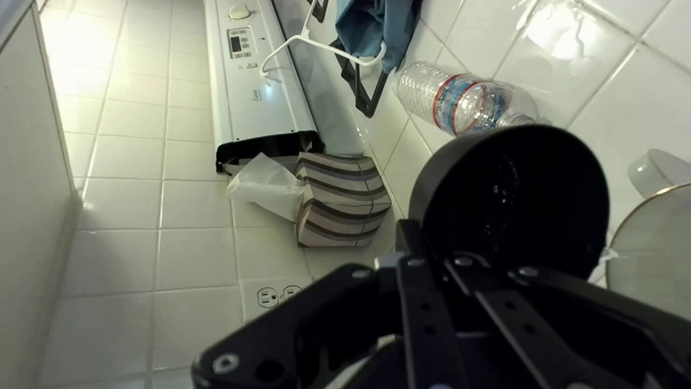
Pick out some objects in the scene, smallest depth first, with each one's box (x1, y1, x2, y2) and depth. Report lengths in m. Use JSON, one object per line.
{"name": "clear plastic bottle", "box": [396, 62, 538, 136], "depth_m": 0.389}
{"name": "blue cloth", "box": [335, 0, 419, 73], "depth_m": 0.592}
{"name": "striped tissue box", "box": [295, 153, 391, 247], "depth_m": 0.594}

